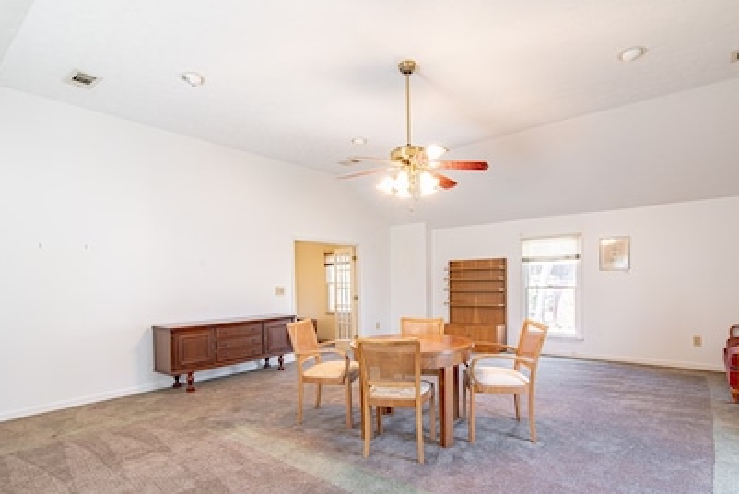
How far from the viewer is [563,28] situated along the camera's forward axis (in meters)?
3.00

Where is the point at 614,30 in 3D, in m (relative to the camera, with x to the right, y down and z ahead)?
(1.70, -1.46, 3.03)

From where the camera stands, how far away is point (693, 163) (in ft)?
15.9

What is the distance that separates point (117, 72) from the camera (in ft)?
12.1

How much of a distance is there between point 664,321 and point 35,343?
24.1 feet

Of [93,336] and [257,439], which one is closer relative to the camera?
[257,439]

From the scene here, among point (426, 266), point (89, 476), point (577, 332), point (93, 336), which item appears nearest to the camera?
point (89, 476)

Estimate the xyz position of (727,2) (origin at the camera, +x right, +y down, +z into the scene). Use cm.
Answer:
(226, -151, 277)

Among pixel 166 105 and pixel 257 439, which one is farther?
pixel 166 105

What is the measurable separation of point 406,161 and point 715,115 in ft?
11.1

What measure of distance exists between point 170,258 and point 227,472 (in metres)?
3.08

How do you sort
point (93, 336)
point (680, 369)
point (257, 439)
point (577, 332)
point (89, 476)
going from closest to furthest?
1. point (89, 476)
2. point (257, 439)
3. point (93, 336)
4. point (680, 369)
5. point (577, 332)

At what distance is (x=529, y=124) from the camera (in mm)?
4785

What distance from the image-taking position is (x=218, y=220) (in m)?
5.47

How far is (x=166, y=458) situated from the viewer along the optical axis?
9.27 ft

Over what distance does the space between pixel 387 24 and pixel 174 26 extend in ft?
4.76

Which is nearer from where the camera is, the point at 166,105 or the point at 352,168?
the point at 166,105

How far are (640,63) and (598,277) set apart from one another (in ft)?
11.3

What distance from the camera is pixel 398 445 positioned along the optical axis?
9.74ft

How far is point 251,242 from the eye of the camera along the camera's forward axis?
229 inches

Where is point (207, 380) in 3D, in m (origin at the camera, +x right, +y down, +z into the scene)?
(-2.00, 1.69, 5.01)

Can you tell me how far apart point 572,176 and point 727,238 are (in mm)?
2038

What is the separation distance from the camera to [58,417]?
3.73 meters
